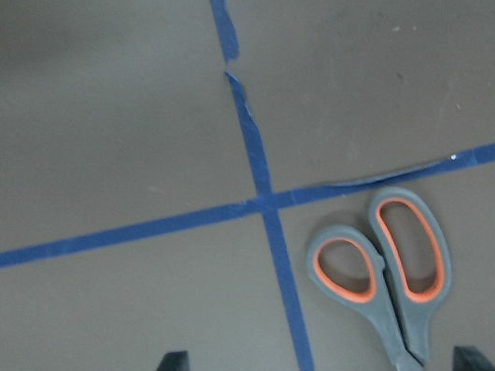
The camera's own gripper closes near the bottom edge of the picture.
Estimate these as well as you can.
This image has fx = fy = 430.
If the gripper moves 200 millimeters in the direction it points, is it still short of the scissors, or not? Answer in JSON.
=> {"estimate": false}
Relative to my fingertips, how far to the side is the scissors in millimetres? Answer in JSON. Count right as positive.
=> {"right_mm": 52}
